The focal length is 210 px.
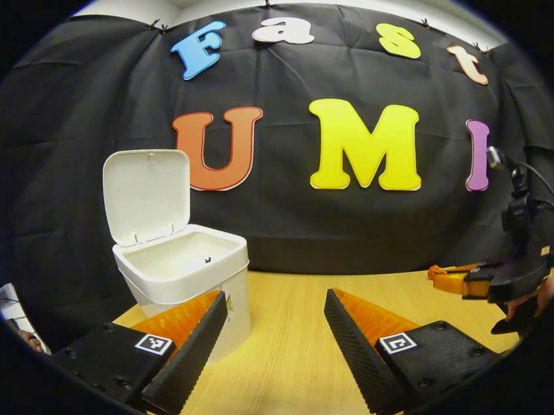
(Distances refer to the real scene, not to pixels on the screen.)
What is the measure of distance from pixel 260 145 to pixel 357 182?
30.7cm

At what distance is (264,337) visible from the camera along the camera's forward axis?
0.39 m

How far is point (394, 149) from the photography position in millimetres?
512

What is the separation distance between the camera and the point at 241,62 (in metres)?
0.55

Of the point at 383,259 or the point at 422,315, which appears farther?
the point at 383,259

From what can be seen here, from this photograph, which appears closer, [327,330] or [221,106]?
[327,330]

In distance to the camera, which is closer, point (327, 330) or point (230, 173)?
point (327, 330)

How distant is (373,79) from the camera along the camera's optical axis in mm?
487

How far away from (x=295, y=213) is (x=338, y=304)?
49.6 cm

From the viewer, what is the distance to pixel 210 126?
0.61 meters

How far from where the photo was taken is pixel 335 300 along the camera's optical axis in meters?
0.12

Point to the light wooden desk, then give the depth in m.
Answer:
[295, 358], 0.321 m

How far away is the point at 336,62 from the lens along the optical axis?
0.49m

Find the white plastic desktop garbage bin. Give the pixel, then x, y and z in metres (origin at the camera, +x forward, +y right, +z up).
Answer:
(184,274), at (0.234, -0.118, -0.097)

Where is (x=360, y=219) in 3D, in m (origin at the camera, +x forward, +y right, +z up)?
(0.571, 0.242, -0.040)

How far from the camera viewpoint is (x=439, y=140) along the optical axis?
47.3 centimetres

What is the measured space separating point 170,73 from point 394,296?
1.21m

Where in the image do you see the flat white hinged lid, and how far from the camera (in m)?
[146,195], 0.339 m

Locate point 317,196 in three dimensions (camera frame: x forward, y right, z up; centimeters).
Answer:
(58.1, 11.4, 3.7)

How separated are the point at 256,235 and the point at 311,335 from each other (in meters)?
0.37
